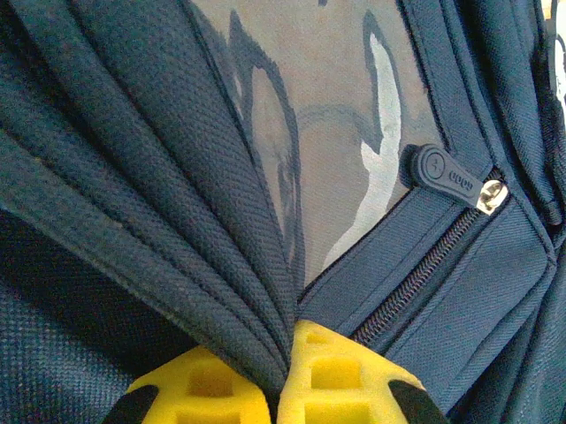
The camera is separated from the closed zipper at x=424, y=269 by 113 mm.
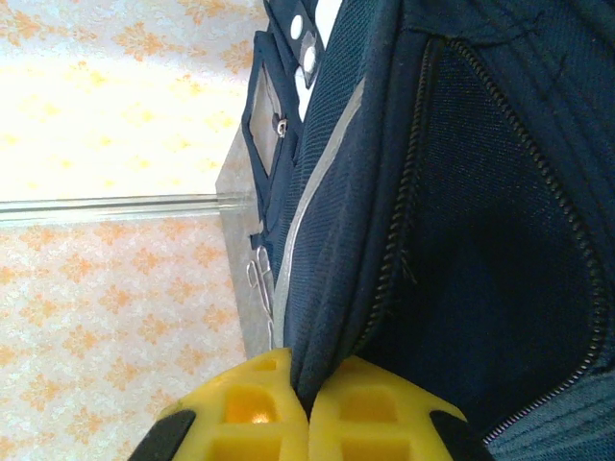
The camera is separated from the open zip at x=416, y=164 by 73 mm.
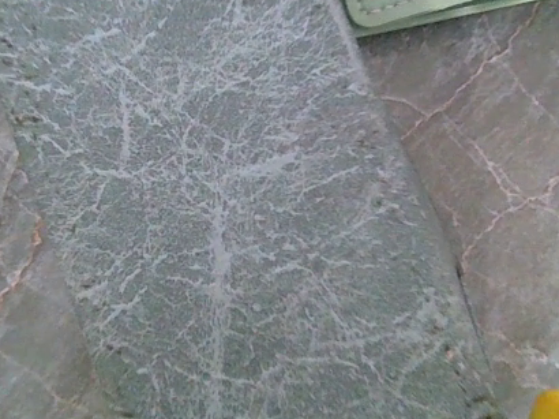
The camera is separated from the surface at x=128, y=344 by 95 mm.
